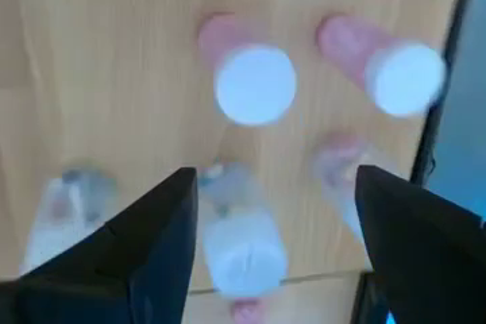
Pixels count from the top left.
Is the white cap @ (254, 77) the wrong answer to 'which is more to the left in this image, the white cap @ (254, 77) or the pink bottle @ (392, 65)?'
Return JSON.
Answer:
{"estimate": "no"}
If the white cap @ (254, 77) is tapped gently on its right side as the camera sees it, so it shifts a bit, are the pink bottle @ (392, 65) and the white cap @ (254, 77) further apart or closer together afterwards? Return JSON.
Answer:
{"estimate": "further apart"}
